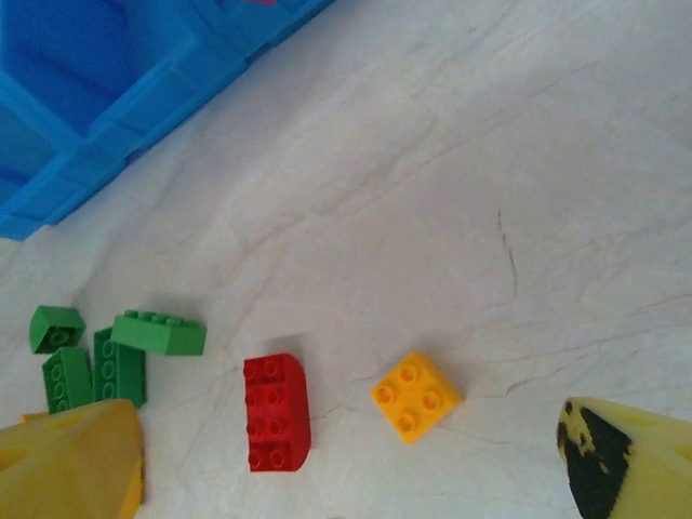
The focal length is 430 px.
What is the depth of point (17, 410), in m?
0.41
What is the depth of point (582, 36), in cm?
21.2
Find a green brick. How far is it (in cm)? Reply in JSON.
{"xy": [56, 327], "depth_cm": 35.8}
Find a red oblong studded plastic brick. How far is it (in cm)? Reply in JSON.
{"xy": [279, 438], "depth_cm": 23.5}
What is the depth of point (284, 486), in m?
0.25
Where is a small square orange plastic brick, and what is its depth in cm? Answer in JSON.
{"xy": [414, 395], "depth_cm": 20.1}
